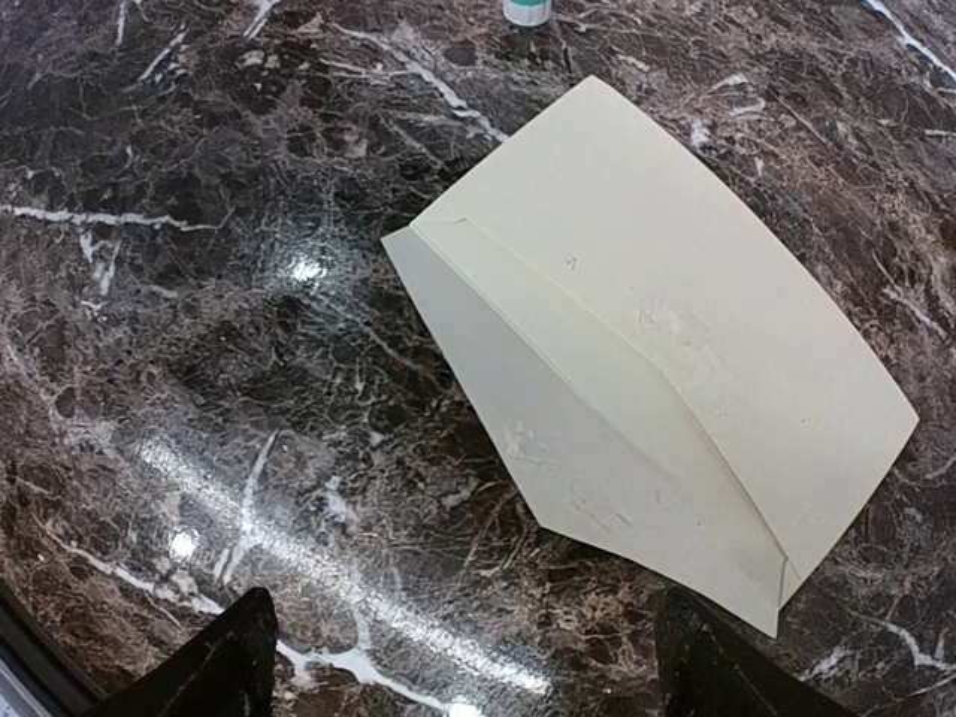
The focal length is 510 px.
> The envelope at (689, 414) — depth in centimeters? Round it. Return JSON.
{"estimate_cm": 18}
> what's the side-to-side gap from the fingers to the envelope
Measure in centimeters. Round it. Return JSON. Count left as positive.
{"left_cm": -8}
